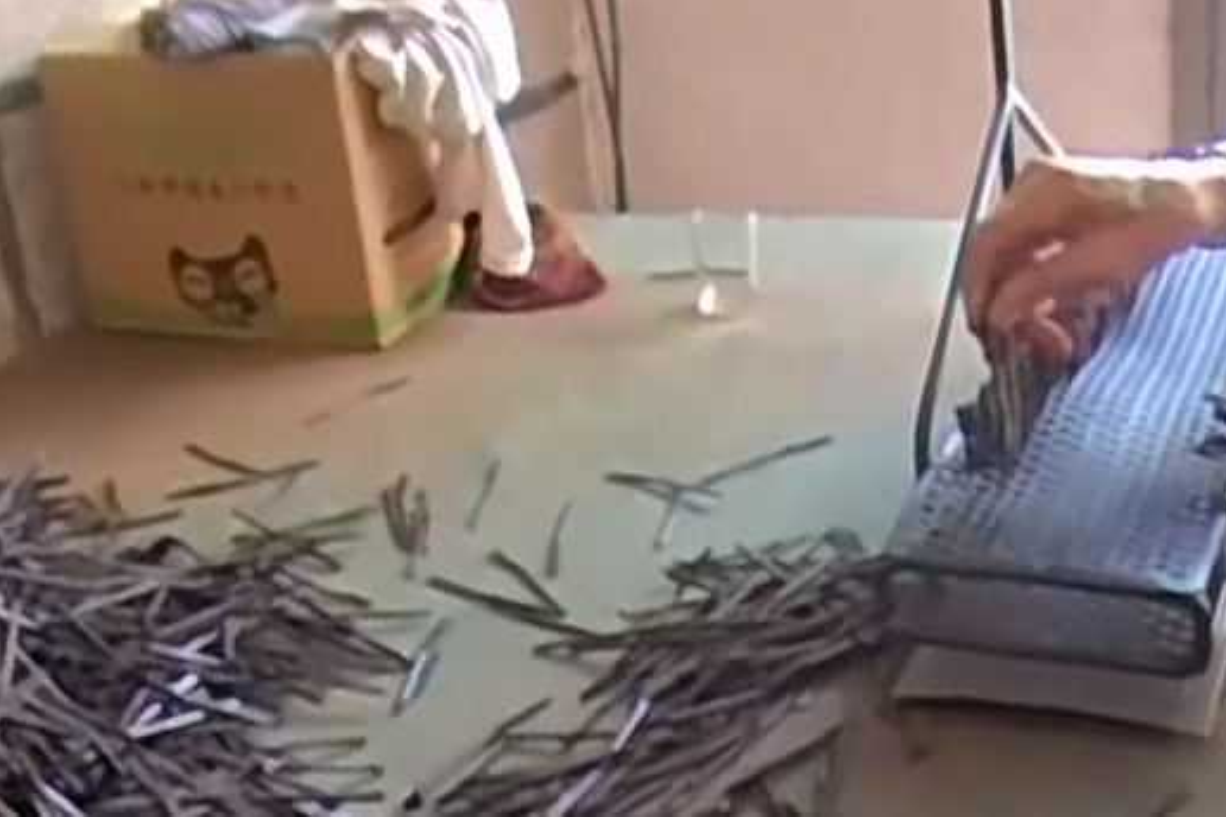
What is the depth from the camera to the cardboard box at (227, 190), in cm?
145.2
